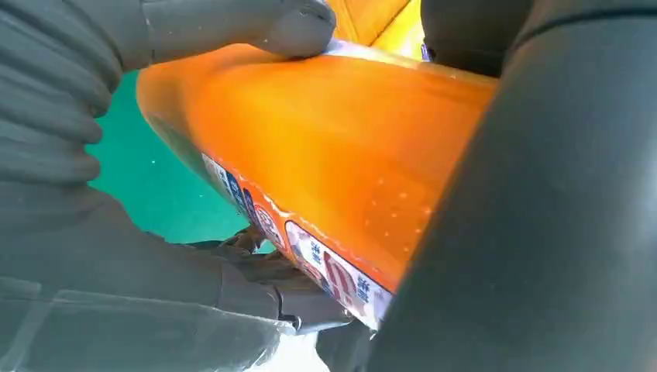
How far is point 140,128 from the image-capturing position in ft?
0.956

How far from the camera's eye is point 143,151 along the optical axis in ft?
0.990

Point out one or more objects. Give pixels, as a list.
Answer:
- bottle [333,148]
